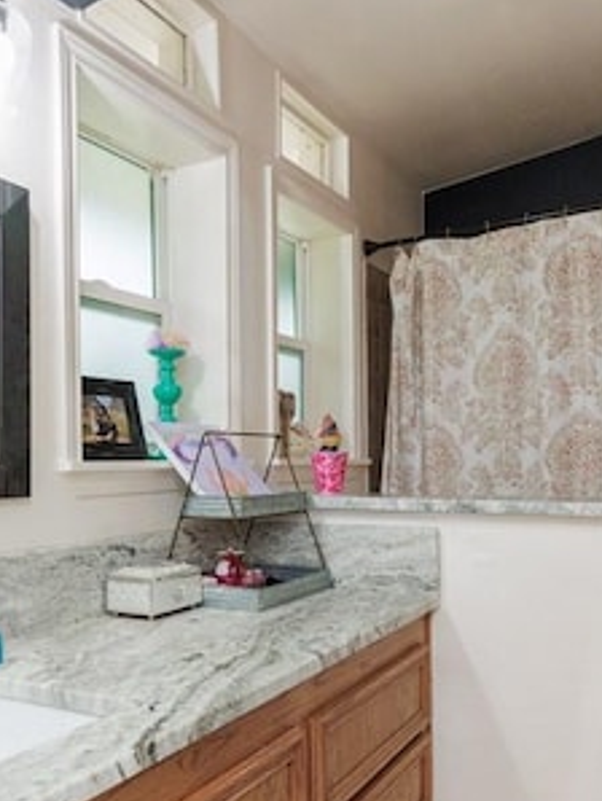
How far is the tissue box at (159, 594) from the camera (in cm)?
162.2
